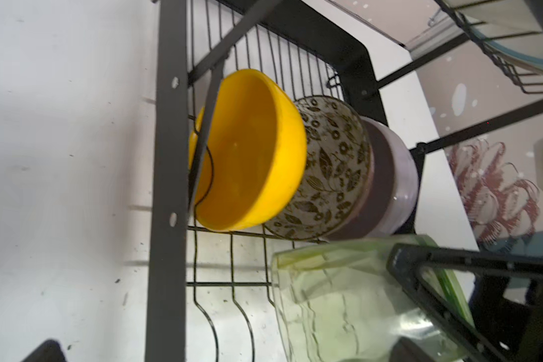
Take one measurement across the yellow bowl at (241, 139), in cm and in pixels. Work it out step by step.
True size ≈ 9.2 cm
Opposite edges: (239, 229), (272, 81)
Size in the image = sqrt((272 - 239)^2 + (229 - 81)^2) = 152 px
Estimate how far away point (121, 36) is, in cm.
30.2
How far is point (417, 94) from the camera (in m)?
0.704
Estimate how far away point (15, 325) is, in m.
0.191
